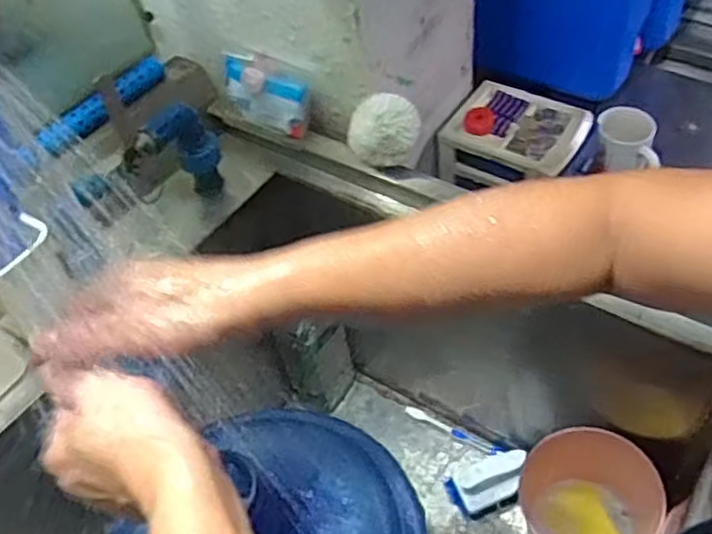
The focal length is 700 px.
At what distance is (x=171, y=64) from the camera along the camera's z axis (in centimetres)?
80.6

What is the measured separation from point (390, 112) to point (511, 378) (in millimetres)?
463

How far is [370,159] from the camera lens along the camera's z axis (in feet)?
2.326

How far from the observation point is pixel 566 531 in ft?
2.543

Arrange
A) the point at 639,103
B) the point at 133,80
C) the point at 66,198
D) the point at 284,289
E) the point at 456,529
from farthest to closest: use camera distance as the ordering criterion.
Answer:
the point at 639,103
the point at 456,529
the point at 133,80
the point at 66,198
the point at 284,289

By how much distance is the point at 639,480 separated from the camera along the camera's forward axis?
2.587 ft

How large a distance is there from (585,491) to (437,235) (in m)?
0.547

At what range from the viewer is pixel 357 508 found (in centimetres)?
52.2

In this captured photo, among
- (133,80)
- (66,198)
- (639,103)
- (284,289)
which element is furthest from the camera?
(639,103)

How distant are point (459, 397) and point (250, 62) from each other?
0.530m

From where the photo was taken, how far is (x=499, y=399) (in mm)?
963

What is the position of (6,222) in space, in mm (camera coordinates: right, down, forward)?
(-298, -38, 624)

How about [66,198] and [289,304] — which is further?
[66,198]

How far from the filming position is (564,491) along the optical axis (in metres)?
0.807

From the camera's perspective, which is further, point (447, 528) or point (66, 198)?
point (447, 528)

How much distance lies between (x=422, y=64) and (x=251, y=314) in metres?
0.527

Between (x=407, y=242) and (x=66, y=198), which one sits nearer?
(x=407, y=242)

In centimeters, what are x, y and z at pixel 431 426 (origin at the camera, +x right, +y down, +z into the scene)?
(10.6, 22.2, 96.1)

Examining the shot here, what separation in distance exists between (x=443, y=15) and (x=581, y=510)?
596mm

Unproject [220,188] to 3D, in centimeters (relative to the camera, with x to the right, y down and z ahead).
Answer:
(-14.8, -8.6, 78.6)

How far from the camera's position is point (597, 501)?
0.795 meters

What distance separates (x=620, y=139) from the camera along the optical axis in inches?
36.18

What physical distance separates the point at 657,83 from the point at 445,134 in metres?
0.491
